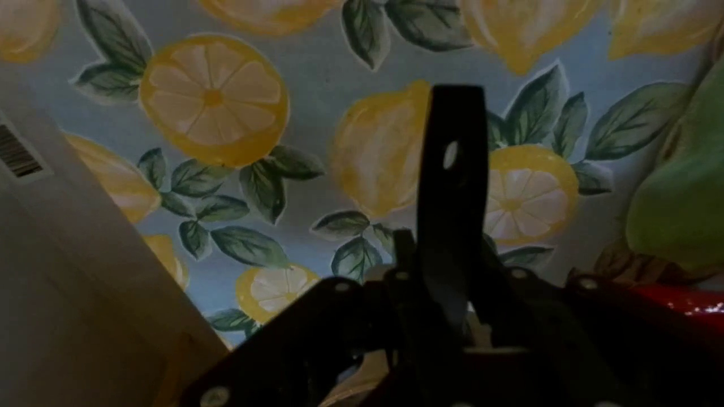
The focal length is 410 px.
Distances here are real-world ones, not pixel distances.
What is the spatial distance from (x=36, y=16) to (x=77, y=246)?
5.201 feet

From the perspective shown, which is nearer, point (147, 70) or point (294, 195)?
point (147, 70)

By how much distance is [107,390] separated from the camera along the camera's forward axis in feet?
4.997

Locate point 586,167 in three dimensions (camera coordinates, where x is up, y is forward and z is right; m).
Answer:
(0.024, 0.248, 0.132)

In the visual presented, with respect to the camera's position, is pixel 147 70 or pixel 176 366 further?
pixel 176 366

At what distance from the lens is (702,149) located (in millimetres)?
230

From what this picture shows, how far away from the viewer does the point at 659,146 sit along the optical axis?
0.236 metres

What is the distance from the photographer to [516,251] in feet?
0.948

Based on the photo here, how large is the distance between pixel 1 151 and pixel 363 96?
5.155 feet

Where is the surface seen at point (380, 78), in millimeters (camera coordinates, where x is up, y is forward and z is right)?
(67, 217, 8)

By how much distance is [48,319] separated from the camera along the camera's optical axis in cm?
139.3

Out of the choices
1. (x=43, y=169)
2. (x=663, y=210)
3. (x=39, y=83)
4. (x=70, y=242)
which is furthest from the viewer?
(x=70, y=242)

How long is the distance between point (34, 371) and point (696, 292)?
5.575 feet

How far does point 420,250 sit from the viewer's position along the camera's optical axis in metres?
0.127

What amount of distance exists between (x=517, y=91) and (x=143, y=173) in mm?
224

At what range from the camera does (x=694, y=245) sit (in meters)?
0.272

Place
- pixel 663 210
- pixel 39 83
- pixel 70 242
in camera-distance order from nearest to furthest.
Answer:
pixel 39 83
pixel 663 210
pixel 70 242

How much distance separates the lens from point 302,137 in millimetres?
239

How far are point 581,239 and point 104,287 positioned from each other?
179.1 cm

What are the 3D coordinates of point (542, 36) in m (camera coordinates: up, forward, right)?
(0.082, 0.201, 0.086)

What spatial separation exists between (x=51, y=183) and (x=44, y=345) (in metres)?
0.531

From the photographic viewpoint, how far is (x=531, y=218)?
27.3 centimetres

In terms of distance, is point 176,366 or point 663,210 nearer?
point 663,210
